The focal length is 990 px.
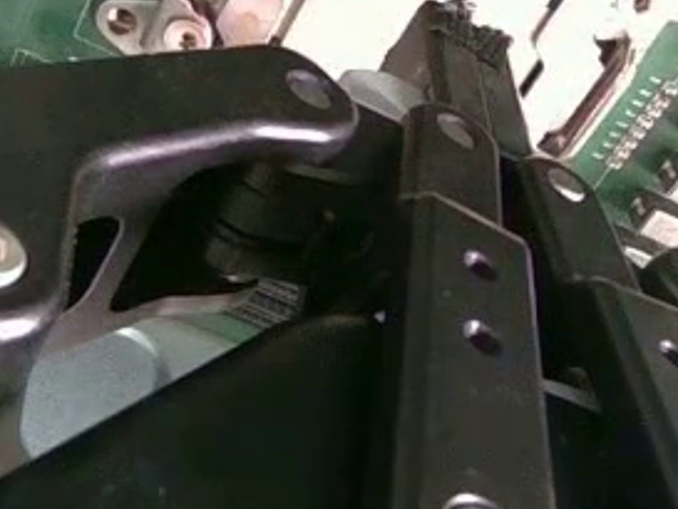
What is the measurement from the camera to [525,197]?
0.122 meters

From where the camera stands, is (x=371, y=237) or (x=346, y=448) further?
(x=371, y=237)

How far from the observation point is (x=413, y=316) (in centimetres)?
8.4

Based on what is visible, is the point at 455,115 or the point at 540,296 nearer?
the point at 540,296

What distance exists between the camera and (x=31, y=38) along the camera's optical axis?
18.7 centimetres

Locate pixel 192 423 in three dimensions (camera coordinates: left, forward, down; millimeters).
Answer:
(11, 74, 12)

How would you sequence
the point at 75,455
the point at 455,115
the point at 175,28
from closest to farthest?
the point at 75,455, the point at 455,115, the point at 175,28

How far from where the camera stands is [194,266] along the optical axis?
0.361 feet

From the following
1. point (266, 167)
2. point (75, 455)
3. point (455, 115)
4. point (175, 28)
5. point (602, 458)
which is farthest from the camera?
point (175, 28)

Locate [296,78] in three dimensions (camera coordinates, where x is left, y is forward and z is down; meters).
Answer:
(0.005, 0.118, -0.021)

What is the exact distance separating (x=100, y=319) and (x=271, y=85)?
3.3cm

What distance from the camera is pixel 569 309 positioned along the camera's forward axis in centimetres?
10.3

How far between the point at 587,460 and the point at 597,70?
4.36 inches

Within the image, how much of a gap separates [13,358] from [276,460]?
2.0 centimetres

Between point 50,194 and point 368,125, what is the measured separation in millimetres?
51

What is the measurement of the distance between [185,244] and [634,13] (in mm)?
103

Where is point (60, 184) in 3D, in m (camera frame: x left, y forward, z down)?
(0.023, 0.082, -0.006)

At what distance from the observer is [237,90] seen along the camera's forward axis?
10.7 centimetres

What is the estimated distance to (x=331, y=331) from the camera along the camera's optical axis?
3.46 inches

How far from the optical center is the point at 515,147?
5.31 inches

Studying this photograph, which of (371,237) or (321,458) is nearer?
(321,458)

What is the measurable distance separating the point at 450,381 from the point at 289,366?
0.044 ft

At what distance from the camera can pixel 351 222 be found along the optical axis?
11.7cm
